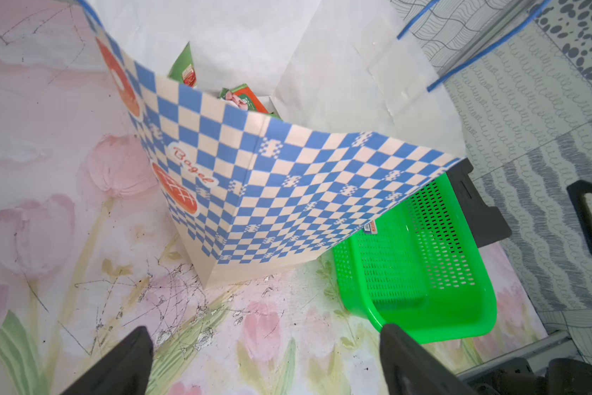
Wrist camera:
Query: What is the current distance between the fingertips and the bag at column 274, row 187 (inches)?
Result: 3.5 inches, roughly.
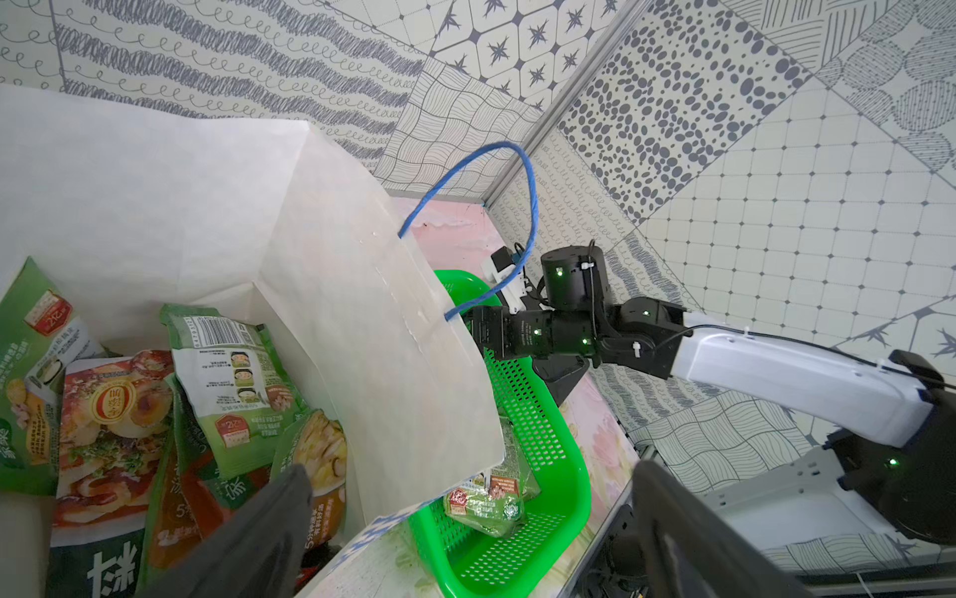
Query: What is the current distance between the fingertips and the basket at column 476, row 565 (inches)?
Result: 14.9 inches, roughly.
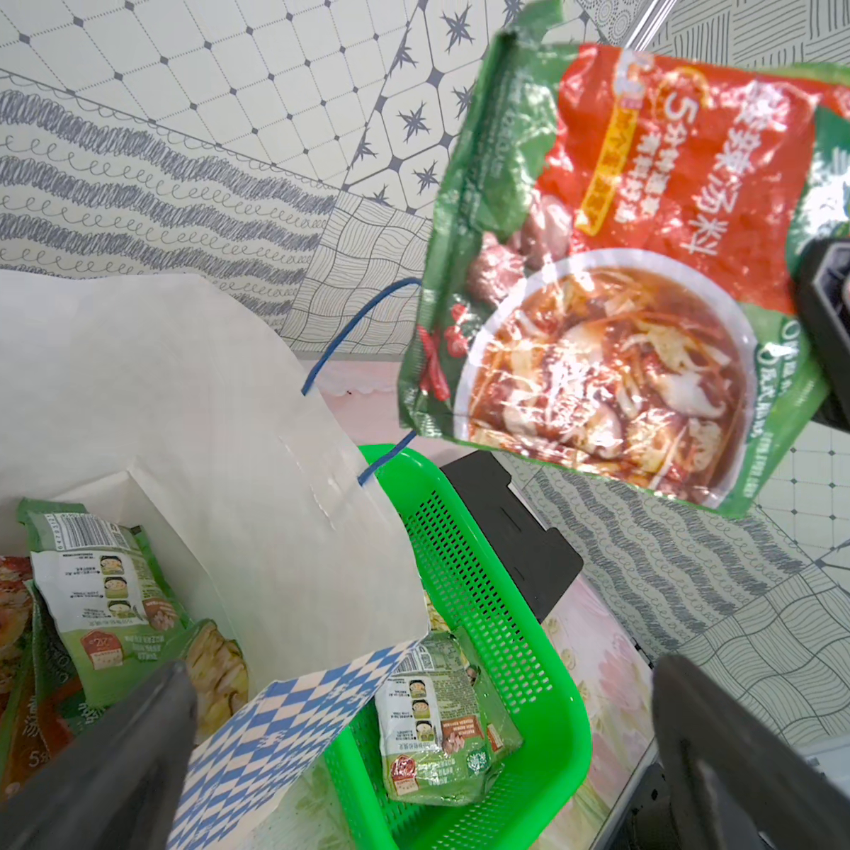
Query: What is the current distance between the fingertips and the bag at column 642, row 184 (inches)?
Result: 5.4 inches, roughly.
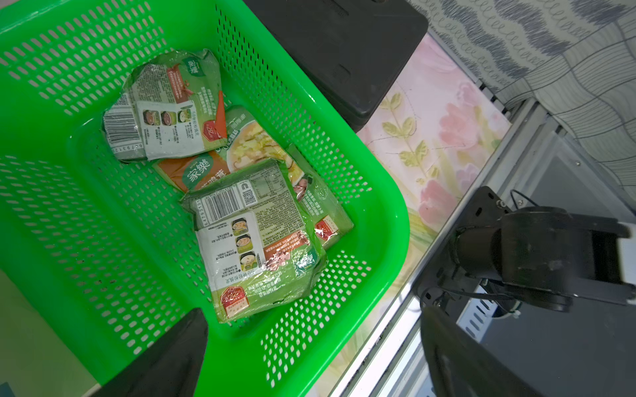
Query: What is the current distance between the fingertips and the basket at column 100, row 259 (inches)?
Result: 8.5 inches, roughly.
